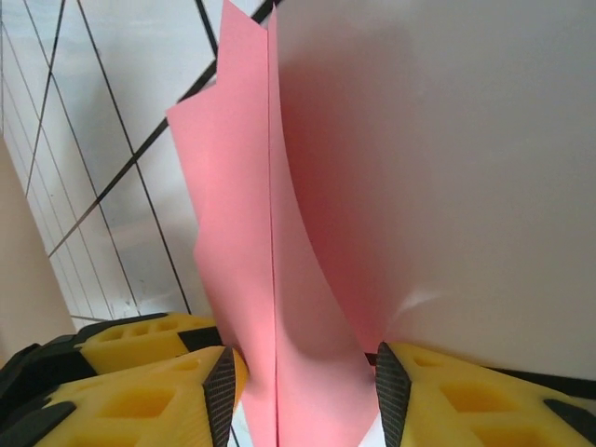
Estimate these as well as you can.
Operator: How far into the scene is the point at (233, 333), counting from the camera?
a. 14 centimetres
b. 7 centimetres
Robot: a.
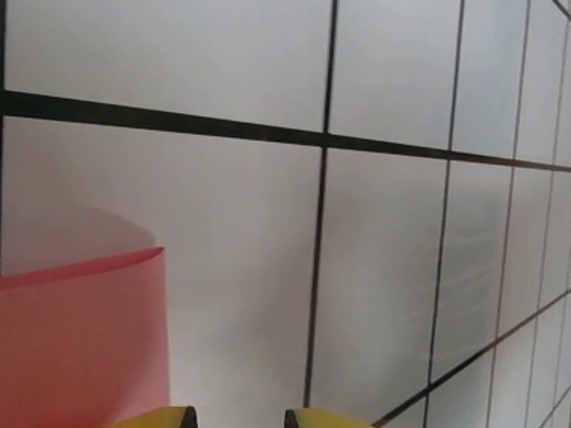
Operator: How far into the scene is the point at (500, 2), counting from the camera?
a. 29 centimetres
b. 13 centimetres
Robot: a.
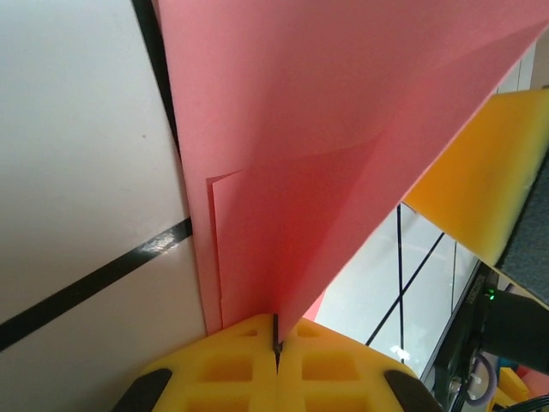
Operator: How far into the scene is the point at (488, 328), counting from the camera?
a. 31 centimetres
b. 8 centimetres
c. 16 centimetres
Robot: a.
